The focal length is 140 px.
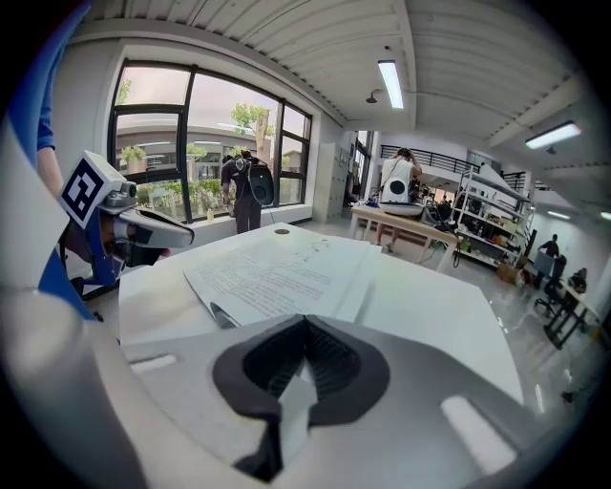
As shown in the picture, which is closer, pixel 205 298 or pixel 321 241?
pixel 205 298

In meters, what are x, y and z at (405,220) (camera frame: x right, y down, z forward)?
(0.848, -0.220, 1.072)

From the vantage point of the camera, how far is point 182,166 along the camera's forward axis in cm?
139.0

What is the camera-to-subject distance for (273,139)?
243.6 centimetres

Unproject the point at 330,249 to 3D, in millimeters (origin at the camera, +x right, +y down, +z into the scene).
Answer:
(67, 10, 378)

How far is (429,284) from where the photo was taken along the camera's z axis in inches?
10.51

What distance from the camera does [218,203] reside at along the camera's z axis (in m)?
2.08

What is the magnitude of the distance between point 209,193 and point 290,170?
1.90 metres

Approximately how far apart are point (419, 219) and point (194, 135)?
291.0 cm

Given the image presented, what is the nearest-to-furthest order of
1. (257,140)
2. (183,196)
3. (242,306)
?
(242,306), (183,196), (257,140)

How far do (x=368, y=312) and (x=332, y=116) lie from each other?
4.23 meters

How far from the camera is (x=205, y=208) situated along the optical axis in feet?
6.37

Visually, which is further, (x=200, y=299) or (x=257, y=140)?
(x=257, y=140)

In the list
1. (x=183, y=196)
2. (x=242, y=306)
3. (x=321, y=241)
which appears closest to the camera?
(x=242, y=306)

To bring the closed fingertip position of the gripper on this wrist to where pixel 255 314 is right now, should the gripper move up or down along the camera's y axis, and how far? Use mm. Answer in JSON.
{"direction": "down", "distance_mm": 35}

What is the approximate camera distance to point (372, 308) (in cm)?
20.8

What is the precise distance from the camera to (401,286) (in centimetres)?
26.0

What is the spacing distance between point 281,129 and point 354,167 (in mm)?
2649

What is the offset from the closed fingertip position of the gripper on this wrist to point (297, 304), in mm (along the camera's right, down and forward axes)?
(-5, 29, 88)

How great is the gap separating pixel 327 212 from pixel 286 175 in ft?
4.27

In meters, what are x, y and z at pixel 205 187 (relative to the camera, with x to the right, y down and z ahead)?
(-1.516, -0.885, 1.835)

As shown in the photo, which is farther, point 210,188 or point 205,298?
point 210,188

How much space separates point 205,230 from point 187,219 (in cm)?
33.4

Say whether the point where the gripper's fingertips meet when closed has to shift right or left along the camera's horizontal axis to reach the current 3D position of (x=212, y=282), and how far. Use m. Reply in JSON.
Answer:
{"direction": "left", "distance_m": 0.156}

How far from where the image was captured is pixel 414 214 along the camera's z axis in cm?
109.2

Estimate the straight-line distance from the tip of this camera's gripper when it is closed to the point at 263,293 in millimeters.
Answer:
118

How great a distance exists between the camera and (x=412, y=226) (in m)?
0.99
